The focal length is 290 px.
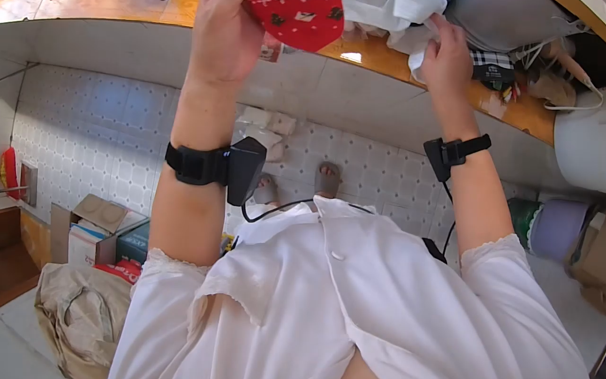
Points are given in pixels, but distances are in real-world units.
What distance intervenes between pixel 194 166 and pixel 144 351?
0.576 ft

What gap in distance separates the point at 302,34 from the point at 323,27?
2.0 centimetres

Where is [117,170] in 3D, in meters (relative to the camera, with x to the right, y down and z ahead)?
(-1.063, -0.084, 1.415)

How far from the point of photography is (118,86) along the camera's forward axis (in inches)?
53.09

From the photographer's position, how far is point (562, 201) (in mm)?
1090

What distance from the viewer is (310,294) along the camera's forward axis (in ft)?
0.763

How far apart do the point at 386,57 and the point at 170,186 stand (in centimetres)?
42.2

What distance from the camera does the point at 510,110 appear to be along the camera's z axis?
0.488 m

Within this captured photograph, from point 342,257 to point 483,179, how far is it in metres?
0.234

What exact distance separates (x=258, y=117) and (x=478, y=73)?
1.003m

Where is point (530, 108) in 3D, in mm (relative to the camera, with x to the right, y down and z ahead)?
(497, -170, 475)

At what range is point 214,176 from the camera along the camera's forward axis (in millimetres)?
291

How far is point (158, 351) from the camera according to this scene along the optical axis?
182 mm

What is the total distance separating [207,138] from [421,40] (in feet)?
1.349

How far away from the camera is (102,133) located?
4.480ft

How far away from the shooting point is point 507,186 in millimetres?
1466

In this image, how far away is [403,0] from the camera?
13.35 inches

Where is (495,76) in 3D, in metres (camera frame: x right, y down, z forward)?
(0.380, -0.221, 0.454)
